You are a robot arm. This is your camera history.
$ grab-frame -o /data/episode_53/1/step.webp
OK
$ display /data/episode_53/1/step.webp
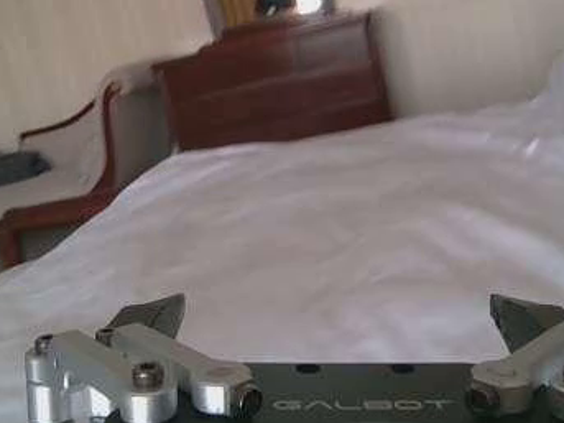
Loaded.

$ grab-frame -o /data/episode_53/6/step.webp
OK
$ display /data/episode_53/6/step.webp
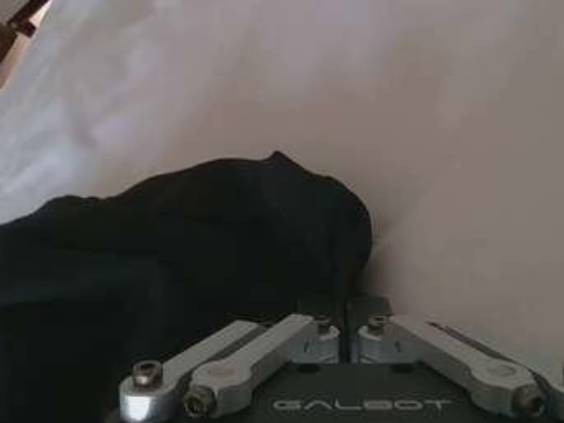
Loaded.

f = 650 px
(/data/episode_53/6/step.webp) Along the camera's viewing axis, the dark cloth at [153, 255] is 23.0 cm out.
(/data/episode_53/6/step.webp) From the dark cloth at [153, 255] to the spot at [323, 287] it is 6.2 cm.
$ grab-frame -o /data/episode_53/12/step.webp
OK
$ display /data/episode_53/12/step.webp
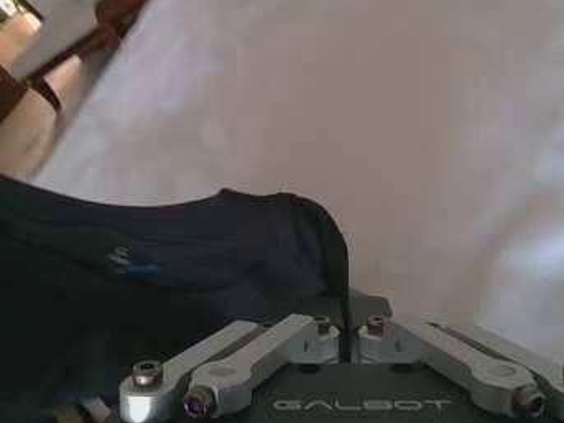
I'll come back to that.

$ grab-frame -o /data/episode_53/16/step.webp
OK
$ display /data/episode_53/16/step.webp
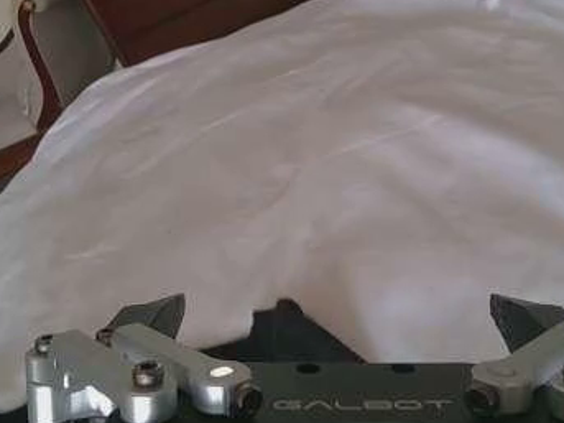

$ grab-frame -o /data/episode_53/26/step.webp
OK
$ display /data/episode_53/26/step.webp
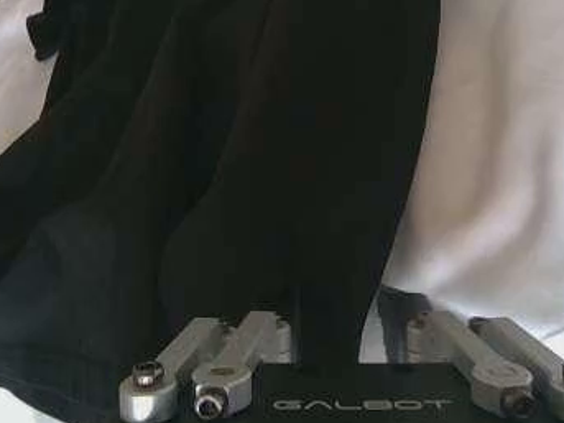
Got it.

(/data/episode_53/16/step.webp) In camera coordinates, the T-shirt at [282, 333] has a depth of 45.5 cm.
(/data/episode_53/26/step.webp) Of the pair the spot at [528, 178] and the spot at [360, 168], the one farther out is the spot at [360, 168].
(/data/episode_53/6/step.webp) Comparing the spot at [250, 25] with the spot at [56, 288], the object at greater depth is the spot at [250, 25].
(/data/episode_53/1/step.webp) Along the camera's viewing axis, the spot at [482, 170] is 105.6 cm out.
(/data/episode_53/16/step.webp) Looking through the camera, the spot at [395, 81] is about 79.6 cm away.
